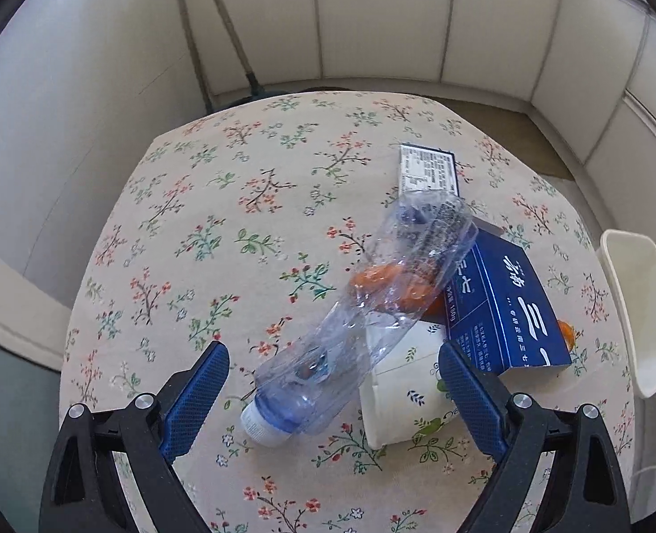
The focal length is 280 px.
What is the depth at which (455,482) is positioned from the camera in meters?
0.130

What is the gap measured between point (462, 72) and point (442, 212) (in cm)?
93.6

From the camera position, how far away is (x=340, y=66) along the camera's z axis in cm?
71.9

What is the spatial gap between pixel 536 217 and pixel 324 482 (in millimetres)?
313

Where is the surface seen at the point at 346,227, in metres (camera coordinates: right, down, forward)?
(0.016, -0.033, 0.235)

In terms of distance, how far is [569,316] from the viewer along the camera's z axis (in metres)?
0.176

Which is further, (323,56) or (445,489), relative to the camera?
(323,56)

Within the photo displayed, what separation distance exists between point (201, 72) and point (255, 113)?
1.565 ft

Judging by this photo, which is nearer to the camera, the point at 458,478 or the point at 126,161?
the point at 458,478

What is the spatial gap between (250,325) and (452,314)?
142 mm

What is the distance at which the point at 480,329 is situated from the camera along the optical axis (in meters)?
0.123

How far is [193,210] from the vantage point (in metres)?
0.255

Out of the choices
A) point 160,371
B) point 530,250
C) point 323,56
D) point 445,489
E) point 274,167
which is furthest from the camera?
point 323,56

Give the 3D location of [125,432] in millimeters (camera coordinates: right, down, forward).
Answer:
(-56, 45, 49)

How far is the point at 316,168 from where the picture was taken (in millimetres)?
262

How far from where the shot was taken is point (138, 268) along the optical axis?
0.230 metres

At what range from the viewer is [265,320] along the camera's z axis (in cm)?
20.0

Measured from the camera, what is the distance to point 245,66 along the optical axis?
0.540 metres

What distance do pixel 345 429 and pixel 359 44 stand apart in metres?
0.931

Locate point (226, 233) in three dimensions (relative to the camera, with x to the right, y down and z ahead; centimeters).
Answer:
(-9.3, -3.0, 23.9)

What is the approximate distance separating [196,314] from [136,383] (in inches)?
3.36

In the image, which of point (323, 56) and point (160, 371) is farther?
point (323, 56)

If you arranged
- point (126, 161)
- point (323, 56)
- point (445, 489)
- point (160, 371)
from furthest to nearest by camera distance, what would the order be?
point (323, 56)
point (126, 161)
point (160, 371)
point (445, 489)
